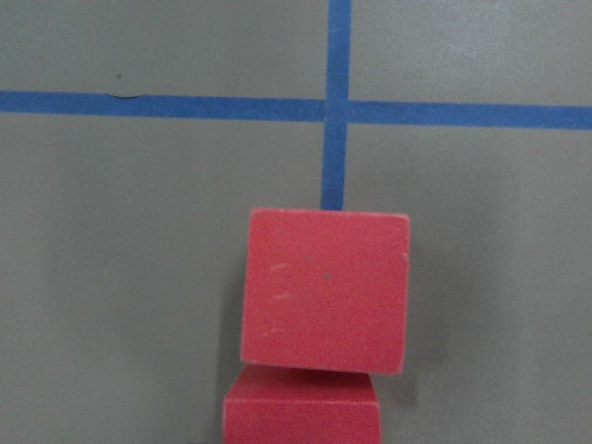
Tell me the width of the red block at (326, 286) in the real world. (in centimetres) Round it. ~5 centimetres
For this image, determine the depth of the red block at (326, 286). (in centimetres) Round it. ~13 centimetres
